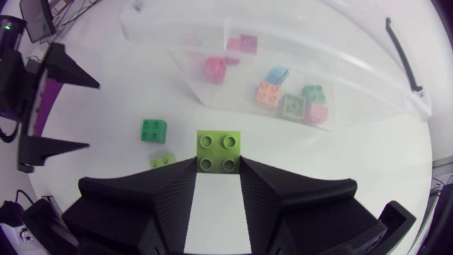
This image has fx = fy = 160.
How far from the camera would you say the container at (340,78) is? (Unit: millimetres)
It's about 75 mm away.
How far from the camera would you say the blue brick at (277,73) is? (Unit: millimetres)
It's about 102 mm away.
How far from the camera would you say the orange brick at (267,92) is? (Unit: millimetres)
It's about 146 mm away.
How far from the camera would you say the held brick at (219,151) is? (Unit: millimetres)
It's about 106 mm away.
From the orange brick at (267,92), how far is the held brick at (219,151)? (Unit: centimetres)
About 7.6 cm apart.
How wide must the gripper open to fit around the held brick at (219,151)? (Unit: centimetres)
Best guess: 2.9 cm.
